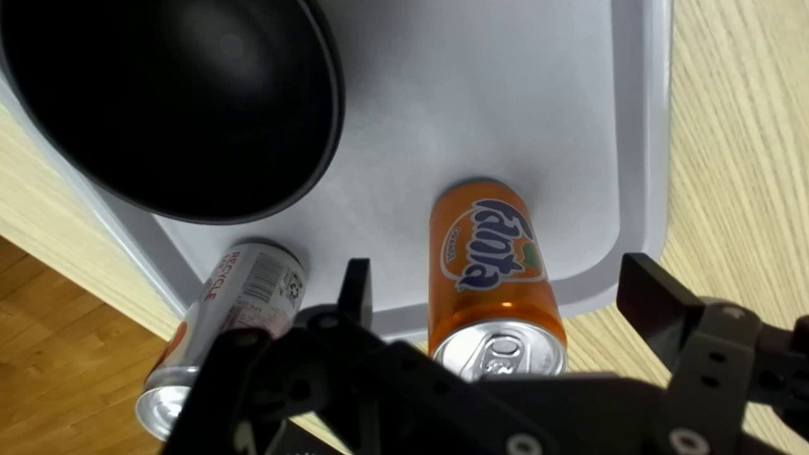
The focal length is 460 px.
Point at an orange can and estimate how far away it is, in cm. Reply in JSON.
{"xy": [495, 330], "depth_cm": 17.5}
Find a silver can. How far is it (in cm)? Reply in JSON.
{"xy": [251, 297], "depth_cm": 24.4}
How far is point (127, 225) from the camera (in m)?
0.267
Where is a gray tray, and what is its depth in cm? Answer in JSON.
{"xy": [507, 90], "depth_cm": 22.6}
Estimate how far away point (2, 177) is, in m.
0.269
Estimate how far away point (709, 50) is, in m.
0.214
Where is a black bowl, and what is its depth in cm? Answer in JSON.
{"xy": [181, 92], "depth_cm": 21.3}
